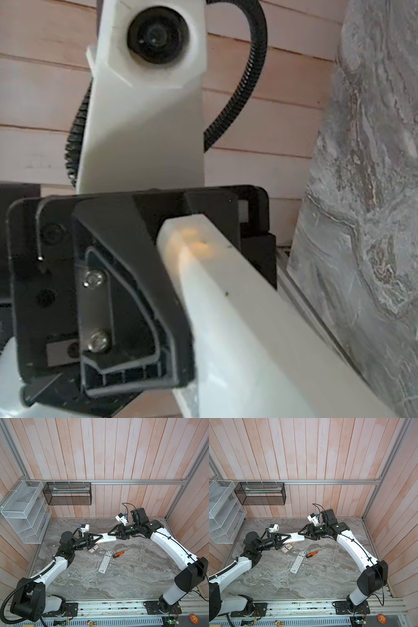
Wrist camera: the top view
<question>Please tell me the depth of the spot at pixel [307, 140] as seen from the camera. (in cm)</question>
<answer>about 77.7 centimetres</answer>
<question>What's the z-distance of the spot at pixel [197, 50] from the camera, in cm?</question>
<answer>about 19.9 centimetres</answer>
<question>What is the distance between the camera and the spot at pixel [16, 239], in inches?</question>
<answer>about 8.4 inches</answer>
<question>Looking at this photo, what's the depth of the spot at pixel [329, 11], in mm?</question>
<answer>about 705 millimetres</answer>
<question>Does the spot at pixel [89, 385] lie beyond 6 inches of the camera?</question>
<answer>yes</answer>
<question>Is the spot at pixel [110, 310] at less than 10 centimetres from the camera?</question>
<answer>no</answer>
